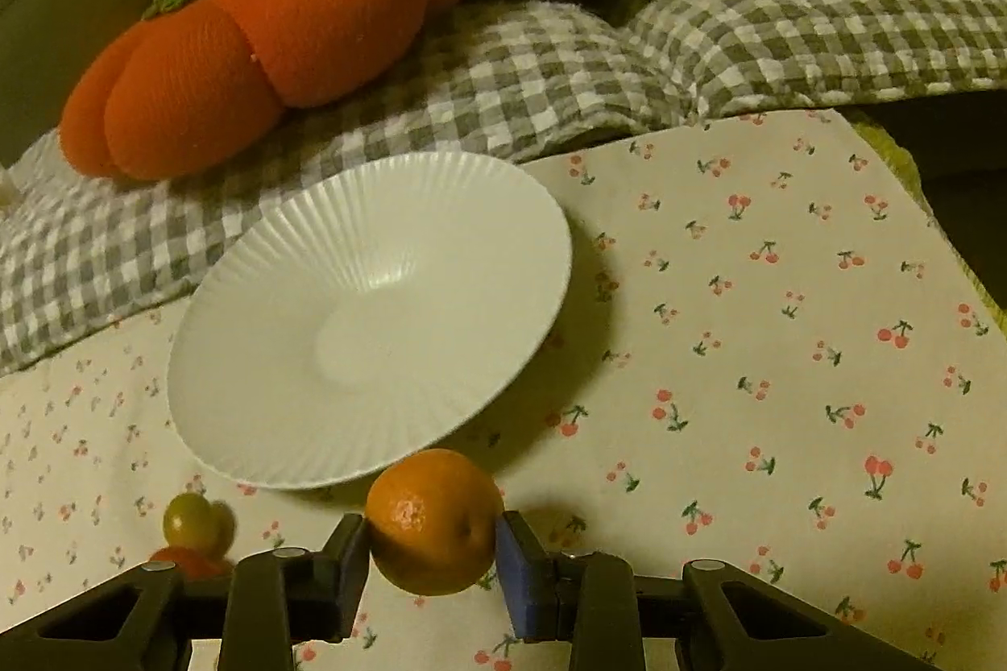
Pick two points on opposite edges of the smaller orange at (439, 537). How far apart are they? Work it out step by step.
True span ~ 3.6 cm
Endpoints: (421, 451), (452, 594)
Span in the image = sqrt((452 - 421)**2 + (594 - 451)**2) = 146 px
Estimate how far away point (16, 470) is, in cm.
37.0
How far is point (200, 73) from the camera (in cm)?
31.9
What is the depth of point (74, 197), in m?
0.45
